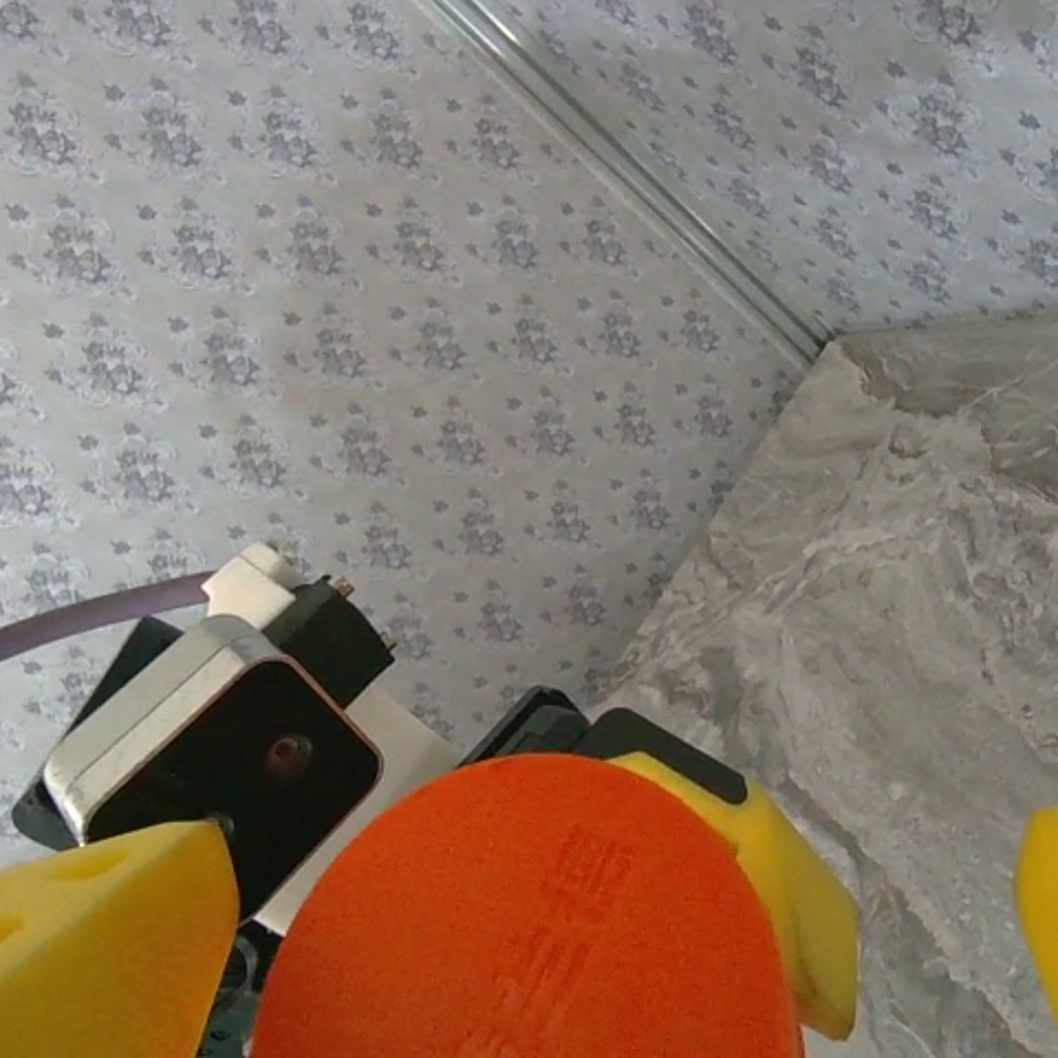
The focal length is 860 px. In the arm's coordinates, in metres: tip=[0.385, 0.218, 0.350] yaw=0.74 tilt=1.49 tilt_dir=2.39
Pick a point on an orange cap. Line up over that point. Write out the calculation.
Orange cap: at (541, 904)
Where the gripper would land: (625, 855)
Error right in the image ≈ 0.001 m
Error up in the image ≈ -0.013 m
Image right, in the arm's axes = (cos(yaw), sin(yaw)) = (cos(0.74), sin(0.74)) = (0.738, 0.674)
Image up, in the arm's axes = (-sin(yaw), cos(yaw)) = (-0.674, 0.738)
Move = error right * image right + error up * image up = 0.001 * (0.738, 0.674) + (-0.013) * (-0.674, 0.738) = (0.010, -0.009) m
New position = tip + move = (0.385, 0.218) + (0.010, -0.009) = (0.395, 0.209) m
Distance to move = sqrt(0.010^2 + (-0.009)^2) = 0.013 m
Lined up to begin with (within 0.02 m)? 0.013 < 0.02, so yes
